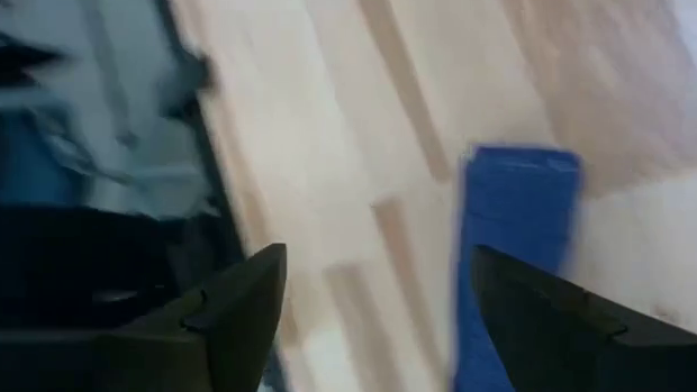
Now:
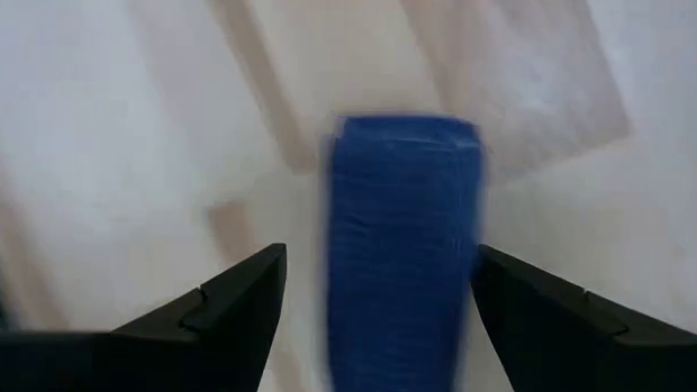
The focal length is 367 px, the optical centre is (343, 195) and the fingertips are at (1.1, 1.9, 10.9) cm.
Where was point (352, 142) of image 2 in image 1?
[481, 164]
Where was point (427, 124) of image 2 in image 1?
[538, 154]
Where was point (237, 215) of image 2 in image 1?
[395, 209]
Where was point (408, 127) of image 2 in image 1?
[524, 156]
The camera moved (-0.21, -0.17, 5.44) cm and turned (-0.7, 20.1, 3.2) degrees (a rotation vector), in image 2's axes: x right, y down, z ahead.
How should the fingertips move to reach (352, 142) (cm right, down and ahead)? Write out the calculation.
In image 1: (481, 164)
Lens distortion: small
With the camera's turn undone = (481, 164) rotated by (0.7, -20.1, -3.2) degrees = (344, 158)
Shift in y = 158 - 142 = 16 px
Pixels from centre = 158 - 195 = -37 px
Depth = (focal length × move down - pixels from centre × move ahead) / shift = (367 × (-0.17) - (-37) × 5.44) / 16 = (-62.39 - (-201.28)) / 16 = 138.89 / 16 = 8.7 cm
Right of the camera = (x - centre x) × depth / focal length = (352 - 343) × 8.7 / 367 = 0.2 cm
Down from the camera = (y - centre y) × depth / focal length = (142 - 195) × 8.7 / 367 = -1.3 cm
From the fingertips = (right, down, depth) - fingertips = (0.2, -1.3, 8.7) - (1.1, 1.9, 10.9) = (-0.9, -3.2, -2.2) cm
Between the fingers? no
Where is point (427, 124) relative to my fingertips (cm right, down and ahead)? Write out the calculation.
In image 1: (538, 154)
Lens distortion: small
With the camera's turn undone = (538, 154) rotated by (0.7, -20.1, -3.2) degrees = (392, 148)
Shift in x = 392 - 427 = -35 px
Pixels from centre = 392 - 343 = 49 px
Depth = (focal length × move right - pixels from centre × move ahead) / shift = (367 × (-0.21) - 49 × 5.44) / (-35) = (-77.07 - 266.56) / (-35) = -343.63 / (-35) = 9.8 cm
Right of the camera = (x - centre x) × depth / focal length = (427 - 343) × 9.8 / 367 = 2.2 cm
Down from the camera = (y - centre y) × depth / focal length = (124 - 195) × 9.8 / 367 = -1.9 cm
From the fingertips = (right, down, depth) - fingertips = (2.2, -1.9, 9.8) - (1.1, 1.9, 10.9) = (1.1, -3.8, -1.1) cm
Between the fingers? no
